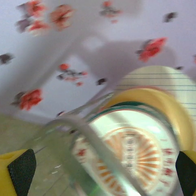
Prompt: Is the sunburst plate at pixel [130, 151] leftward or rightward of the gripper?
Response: Right

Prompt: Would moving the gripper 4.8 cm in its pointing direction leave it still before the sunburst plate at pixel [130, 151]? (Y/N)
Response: Y

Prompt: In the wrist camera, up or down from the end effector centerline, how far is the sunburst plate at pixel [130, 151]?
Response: 13.3 cm down

